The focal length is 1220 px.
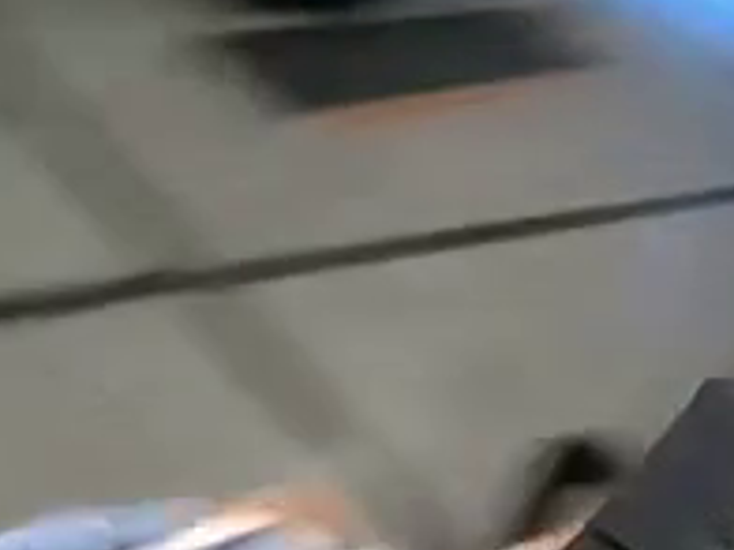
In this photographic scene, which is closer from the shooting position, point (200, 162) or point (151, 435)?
point (151, 435)

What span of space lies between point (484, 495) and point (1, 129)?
1277 millimetres

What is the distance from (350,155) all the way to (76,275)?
0.90 metres

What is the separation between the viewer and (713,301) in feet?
9.45

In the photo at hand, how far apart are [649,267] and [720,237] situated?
0.39 m

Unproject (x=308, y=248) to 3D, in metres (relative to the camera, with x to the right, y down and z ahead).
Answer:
(-0.105, -0.055, 2.601)

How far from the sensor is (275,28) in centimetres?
358.4

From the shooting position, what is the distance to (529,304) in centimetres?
263.5

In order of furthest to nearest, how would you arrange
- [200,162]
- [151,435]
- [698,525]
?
[200,162], [151,435], [698,525]

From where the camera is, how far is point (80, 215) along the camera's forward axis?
2.47 meters

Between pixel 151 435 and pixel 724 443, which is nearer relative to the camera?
pixel 724 443

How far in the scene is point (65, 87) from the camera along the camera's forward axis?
2885 millimetres

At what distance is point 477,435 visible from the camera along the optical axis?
2200mm

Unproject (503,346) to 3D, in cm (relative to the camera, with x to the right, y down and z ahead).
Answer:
(28.3, 14.5, 247.8)

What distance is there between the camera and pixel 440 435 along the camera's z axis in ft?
7.15

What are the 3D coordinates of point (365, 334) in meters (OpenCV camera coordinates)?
(0.008, 0.114, 2.394)

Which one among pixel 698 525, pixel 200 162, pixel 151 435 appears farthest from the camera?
pixel 200 162

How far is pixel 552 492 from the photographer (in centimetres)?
79.3

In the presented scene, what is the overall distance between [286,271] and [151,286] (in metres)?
0.28

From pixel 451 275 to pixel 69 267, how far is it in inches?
30.64

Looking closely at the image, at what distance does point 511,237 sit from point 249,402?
965mm

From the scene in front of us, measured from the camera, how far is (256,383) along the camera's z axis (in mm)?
2187
